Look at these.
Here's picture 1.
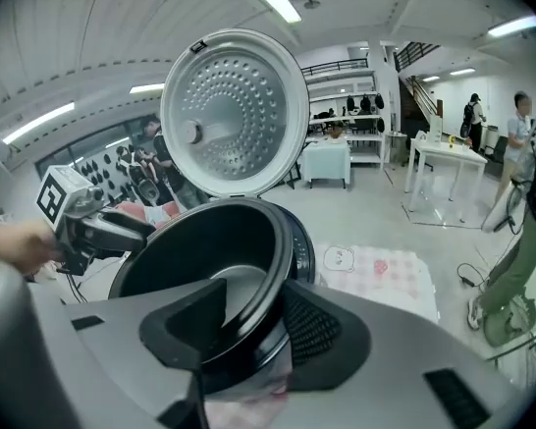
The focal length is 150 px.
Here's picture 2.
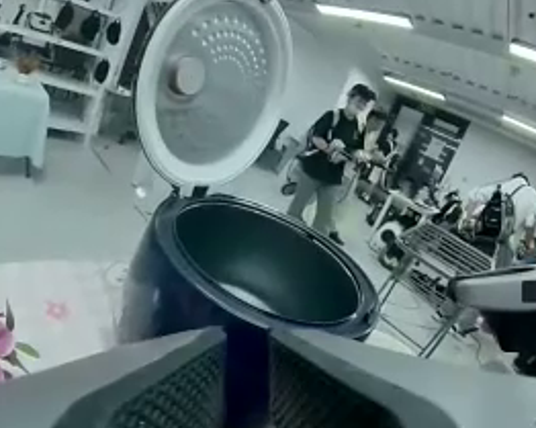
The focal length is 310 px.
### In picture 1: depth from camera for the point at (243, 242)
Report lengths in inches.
9.1 in

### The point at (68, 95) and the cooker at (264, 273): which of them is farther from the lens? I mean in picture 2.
The point at (68, 95)

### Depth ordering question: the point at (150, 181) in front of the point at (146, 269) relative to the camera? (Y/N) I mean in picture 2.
N

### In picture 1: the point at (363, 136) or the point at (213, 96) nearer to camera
The point at (213, 96)

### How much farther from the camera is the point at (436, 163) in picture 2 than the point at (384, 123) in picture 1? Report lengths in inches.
104.2 in

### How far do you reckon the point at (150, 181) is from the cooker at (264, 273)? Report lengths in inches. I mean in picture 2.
98.8 in

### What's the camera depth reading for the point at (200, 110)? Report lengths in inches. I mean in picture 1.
8.0 in

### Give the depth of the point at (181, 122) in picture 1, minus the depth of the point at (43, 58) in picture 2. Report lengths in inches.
-88.4 in

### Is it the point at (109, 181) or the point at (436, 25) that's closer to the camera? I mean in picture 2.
The point at (109, 181)

